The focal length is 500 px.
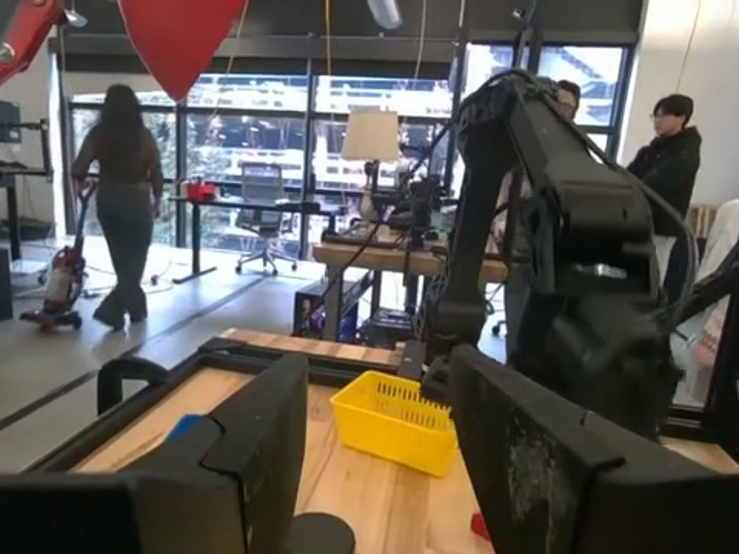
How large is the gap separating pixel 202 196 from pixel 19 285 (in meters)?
1.732

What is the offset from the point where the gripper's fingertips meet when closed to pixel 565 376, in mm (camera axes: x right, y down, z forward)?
(122, 44, 217)

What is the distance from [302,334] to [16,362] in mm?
1645

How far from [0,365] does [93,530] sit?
3.299 m

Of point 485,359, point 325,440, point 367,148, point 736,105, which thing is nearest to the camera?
point 485,359

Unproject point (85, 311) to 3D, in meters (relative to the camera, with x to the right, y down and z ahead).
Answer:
(-2.075, 0.253, 3.498)

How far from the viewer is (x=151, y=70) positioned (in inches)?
9.87

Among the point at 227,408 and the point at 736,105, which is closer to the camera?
the point at 227,408

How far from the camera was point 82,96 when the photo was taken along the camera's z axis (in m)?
4.907

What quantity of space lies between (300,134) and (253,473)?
16.118 feet

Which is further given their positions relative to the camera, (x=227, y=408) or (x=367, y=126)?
(x=367, y=126)

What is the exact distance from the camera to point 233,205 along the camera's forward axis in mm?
4695

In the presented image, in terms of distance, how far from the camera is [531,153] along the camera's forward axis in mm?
418

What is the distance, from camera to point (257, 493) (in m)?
0.063

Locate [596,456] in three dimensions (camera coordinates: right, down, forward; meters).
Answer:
(0.028, 0.022, 0.062)

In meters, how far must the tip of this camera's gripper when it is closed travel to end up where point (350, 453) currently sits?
0.495

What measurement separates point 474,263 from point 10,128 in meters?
4.434

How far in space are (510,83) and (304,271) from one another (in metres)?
4.479

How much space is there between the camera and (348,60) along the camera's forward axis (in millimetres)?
4555

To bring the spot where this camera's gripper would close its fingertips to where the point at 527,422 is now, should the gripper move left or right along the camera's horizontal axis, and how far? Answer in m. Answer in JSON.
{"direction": "right", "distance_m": 0.020}

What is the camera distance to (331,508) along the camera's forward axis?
1.541ft

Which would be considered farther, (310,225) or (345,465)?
(310,225)

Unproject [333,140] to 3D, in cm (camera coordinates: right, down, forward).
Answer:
(-34.8, -128.0, 468.9)

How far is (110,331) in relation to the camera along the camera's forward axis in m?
3.248

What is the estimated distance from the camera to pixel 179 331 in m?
3.328

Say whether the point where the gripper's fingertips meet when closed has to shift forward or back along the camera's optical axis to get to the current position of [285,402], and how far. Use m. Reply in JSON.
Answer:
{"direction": "back", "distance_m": 0.032}

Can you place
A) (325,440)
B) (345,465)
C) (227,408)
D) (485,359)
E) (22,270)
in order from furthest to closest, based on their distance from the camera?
(22,270), (325,440), (345,465), (485,359), (227,408)
